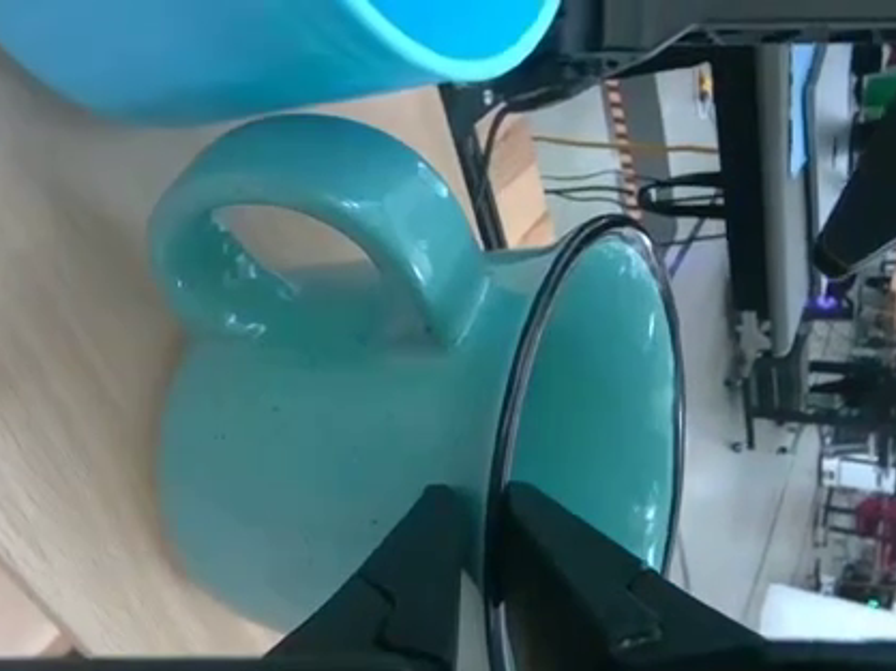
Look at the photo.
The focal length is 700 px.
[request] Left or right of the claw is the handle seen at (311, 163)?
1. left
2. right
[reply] 1. left
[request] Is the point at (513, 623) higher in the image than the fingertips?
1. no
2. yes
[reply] 1. no
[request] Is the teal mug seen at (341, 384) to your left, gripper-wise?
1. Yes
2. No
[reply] 1. Yes
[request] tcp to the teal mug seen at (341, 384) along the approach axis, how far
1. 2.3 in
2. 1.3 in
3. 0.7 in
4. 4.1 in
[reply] 2. 1.3 in
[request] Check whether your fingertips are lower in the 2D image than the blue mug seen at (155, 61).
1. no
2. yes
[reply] 2. yes
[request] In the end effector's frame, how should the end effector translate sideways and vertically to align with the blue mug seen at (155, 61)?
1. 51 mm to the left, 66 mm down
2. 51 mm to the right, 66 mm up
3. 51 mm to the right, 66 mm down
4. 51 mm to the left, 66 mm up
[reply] 4. 51 mm to the left, 66 mm up
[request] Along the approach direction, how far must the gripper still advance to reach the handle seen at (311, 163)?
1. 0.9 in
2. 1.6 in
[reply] 1. 0.9 in
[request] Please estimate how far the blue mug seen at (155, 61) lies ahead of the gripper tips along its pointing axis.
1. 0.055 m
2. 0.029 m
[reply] 2. 0.029 m
